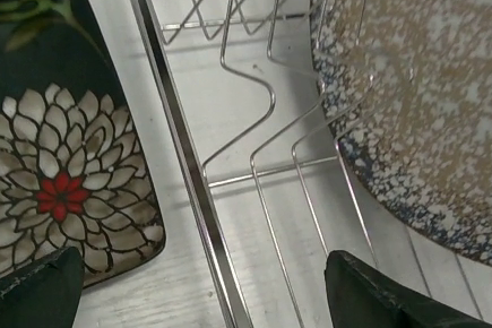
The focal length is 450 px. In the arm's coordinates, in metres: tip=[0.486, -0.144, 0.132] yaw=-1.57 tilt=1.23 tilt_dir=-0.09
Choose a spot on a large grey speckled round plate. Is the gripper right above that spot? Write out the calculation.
Large grey speckled round plate: at (473, 150)
Going straight down, the gripper lands at: (158, 302)
Gap right in the image ~ 0.149 m
Gap up in the image ~ 0.072 m
Image right, in the arm's axes = (cos(yaw), sin(yaw)) = (cos(-1.57), sin(-1.57)) = (0.001, -1.000)
Image up, in the arm's axes = (-sin(yaw), cos(yaw)) = (1.000, 0.001)
Move = gap right * image right + gap up * image up = 0.149 * (0.001, -1.000) + 0.072 * (1.000, 0.001) = (0.072, -0.149) m
Target = tip + move = (0.486, -0.144) + (0.072, -0.149) = (0.558, -0.293) m
Length of the move = sqrt(0.072**2 + (-0.149)**2) = 0.165 m
Lined up (within 0.02 m)? 0.165 >= 0.02, so no
